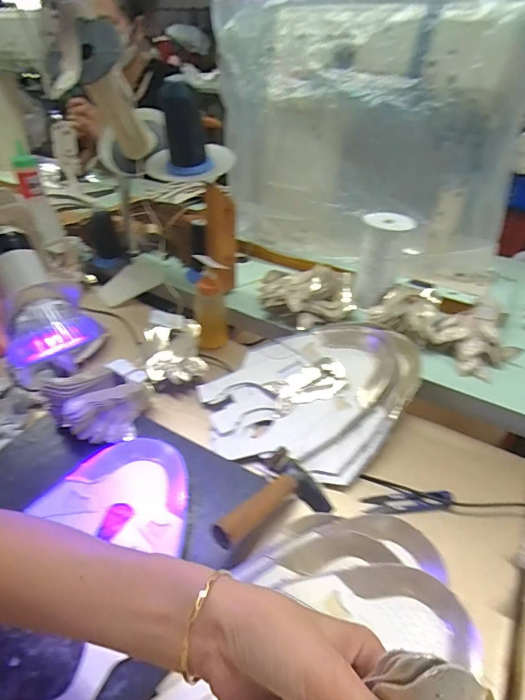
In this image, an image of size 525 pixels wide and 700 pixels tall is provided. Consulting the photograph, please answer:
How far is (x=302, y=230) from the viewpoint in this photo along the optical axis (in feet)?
2.841

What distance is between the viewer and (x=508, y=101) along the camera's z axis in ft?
2.110

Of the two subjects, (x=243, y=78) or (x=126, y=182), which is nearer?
(x=243, y=78)

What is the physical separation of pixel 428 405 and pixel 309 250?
15.40 inches

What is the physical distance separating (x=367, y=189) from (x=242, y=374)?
17.22 inches

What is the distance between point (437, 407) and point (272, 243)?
1.655 ft

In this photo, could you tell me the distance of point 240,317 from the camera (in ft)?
2.316

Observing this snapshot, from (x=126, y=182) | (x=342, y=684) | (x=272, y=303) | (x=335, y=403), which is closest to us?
(x=342, y=684)

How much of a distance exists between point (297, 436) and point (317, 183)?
22.03 inches

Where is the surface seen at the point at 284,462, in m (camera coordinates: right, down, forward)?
(0.025, 0.130, 0.470)

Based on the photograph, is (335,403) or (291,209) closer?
(335,403)

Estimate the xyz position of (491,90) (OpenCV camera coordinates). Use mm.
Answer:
(361, -409, 639)

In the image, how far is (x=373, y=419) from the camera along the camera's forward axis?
508 mm

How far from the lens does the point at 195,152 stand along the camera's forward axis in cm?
58.8

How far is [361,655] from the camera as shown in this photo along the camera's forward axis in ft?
0.672

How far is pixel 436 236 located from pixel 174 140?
0.503 m

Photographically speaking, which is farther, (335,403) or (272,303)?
(272,303)

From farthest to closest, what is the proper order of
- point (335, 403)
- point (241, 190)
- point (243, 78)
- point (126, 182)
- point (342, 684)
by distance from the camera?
point (126, 182)
point (241, 190)
point (243, 78)
point (335, 403)
point (342, 684)

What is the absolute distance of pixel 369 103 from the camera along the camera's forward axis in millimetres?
681

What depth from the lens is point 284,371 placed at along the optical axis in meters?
0.579

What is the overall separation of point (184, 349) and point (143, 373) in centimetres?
7.7

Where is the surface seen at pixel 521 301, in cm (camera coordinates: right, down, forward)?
(48.0, -8.9, 75.1)

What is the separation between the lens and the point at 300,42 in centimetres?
74.0
